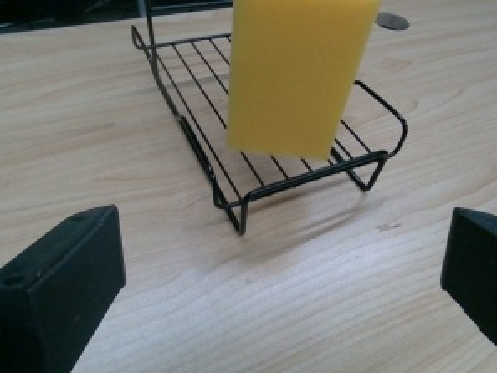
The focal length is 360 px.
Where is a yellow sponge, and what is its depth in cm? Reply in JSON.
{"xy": [298, 37], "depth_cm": 18.1}
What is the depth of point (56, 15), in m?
1.61
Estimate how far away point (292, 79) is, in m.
0.20
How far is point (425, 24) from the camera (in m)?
0.48
